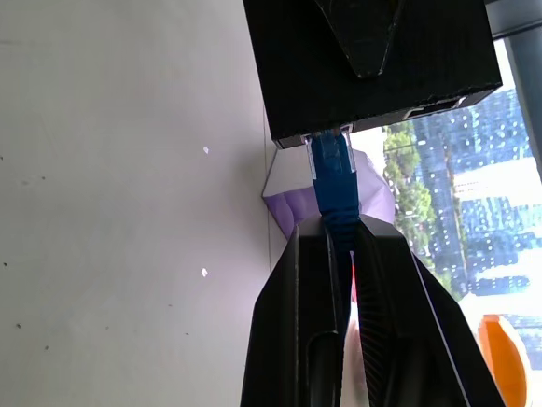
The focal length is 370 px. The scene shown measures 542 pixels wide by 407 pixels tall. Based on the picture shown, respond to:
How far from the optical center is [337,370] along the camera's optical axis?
62 mm

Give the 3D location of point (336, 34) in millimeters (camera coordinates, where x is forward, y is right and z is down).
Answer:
(80, 14, -37)

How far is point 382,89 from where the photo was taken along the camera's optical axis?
0.264ft

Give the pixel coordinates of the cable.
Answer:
(335, 179)

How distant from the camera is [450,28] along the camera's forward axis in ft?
0.262

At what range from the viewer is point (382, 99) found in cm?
8.1

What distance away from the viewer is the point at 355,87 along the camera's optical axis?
0.082 m

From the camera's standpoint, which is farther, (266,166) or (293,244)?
(266,166)

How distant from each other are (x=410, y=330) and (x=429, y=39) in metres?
0.061

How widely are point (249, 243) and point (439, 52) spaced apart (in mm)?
234

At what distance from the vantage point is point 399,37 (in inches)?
3.14

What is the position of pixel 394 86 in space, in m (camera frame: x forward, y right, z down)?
(0.080, 0.027, -0.026)

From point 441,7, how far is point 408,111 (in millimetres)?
23

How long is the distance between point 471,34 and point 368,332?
0.223 ft

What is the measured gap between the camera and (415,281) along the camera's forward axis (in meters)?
0.067

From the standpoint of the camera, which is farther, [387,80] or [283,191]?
[283,191]

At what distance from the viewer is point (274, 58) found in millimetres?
85
